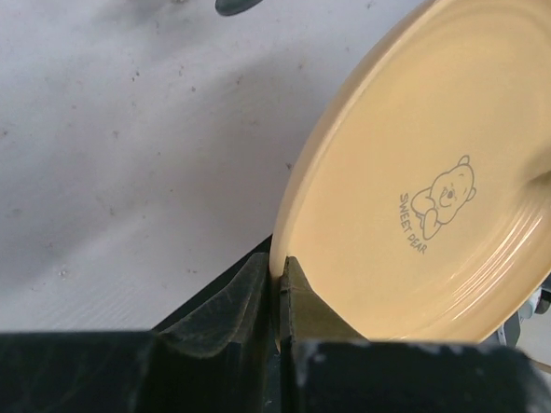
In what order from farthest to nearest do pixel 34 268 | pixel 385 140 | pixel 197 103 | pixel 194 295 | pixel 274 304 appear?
pixel 194 295 → pixel 197 103 → pixel 34 268 → pixel 385 140 → pixel 274 304

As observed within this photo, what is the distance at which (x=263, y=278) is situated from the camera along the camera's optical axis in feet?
0.383

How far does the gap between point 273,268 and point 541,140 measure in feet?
0.522

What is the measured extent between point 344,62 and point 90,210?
0.707ft

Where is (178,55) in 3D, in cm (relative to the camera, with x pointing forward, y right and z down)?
(22.0, -5.2, -8.1)

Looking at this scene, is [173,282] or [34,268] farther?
[173,282]

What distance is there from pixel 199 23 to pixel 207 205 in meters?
0.103

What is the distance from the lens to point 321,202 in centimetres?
14.4

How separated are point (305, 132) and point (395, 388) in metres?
0.275

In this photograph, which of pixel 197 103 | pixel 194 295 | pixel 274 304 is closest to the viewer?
pixel 274 304

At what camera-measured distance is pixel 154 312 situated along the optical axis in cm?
23.5

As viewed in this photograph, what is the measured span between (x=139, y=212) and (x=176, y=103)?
6.3 centimetres

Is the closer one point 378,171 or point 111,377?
point 111,377

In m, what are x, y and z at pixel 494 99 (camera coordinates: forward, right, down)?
(0.171, 0.095, -0.046)

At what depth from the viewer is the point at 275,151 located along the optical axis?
0.279 metres

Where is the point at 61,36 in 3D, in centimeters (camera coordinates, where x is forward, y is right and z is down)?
(18.2, -9.4, -7.5)

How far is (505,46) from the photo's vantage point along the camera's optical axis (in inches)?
6.13

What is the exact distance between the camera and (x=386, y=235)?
17.8 cm

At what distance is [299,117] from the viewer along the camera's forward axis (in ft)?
0.953

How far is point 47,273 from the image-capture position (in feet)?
0.630

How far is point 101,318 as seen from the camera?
21.4cm

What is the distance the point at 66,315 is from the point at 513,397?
0.214 meters

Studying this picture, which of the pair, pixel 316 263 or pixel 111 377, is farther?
pixel 316 263
